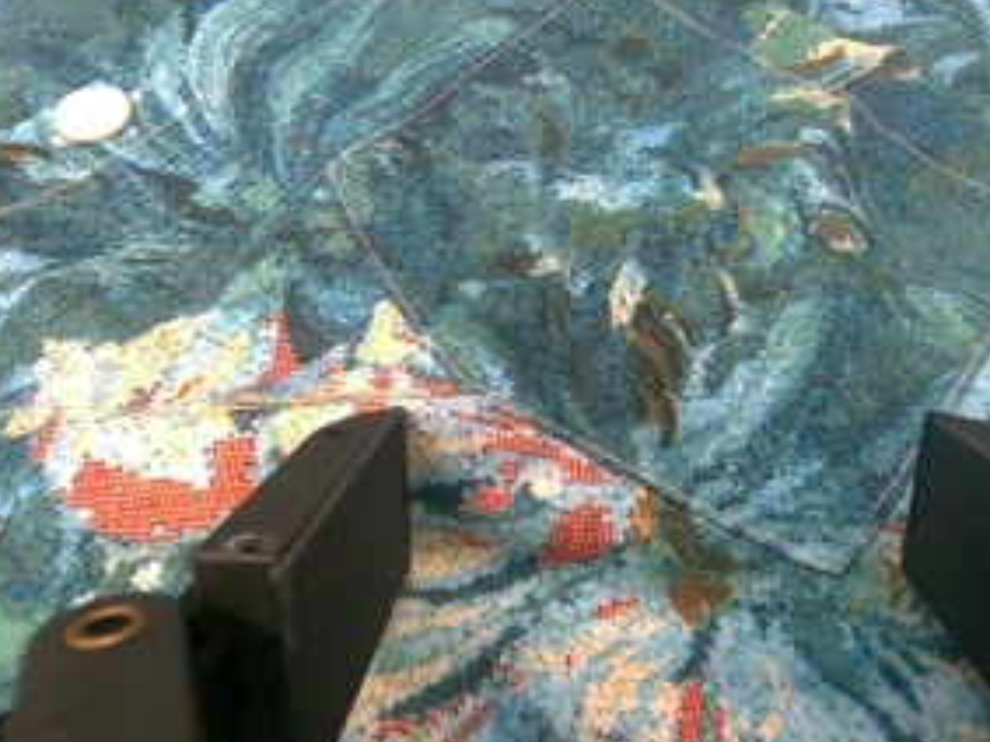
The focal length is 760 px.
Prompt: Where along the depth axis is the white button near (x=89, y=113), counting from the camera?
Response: Approximately 13.6 centimetres.

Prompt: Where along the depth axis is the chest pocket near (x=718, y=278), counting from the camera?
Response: Approximately 12.0 centimetres.

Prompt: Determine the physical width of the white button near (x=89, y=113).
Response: Approximately 1.4 centimetres.

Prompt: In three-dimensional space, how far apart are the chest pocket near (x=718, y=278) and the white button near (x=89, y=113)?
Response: Approximately 11.6 centimetres.

